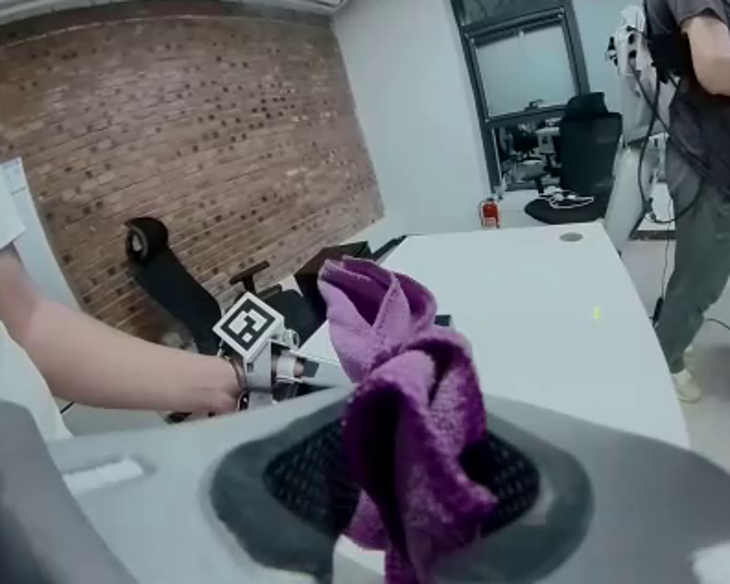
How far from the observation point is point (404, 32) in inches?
66.08

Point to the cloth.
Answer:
[404,376]

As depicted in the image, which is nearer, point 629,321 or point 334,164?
point 629,321

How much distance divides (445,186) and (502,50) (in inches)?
50.68

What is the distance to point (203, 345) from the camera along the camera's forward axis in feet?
3.863

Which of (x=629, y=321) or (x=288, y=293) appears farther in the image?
(x=288, y=293)

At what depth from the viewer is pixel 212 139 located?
1551mm

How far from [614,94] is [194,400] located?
2714 millimetres

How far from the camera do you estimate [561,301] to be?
40.6 centimetres

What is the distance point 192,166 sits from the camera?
1497 mm

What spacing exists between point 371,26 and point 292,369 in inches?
109.88

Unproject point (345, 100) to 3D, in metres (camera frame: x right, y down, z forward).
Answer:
(-0.232, -1.780, 2.259)

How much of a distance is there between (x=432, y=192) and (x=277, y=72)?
166.3 centimetres

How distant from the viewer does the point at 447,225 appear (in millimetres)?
2482

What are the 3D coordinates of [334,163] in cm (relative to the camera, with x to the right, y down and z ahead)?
(-29.1, -112.6, 230.0)

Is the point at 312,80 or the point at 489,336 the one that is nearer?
the point at 489,336

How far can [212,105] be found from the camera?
149.4cm

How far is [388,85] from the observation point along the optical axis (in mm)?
2037
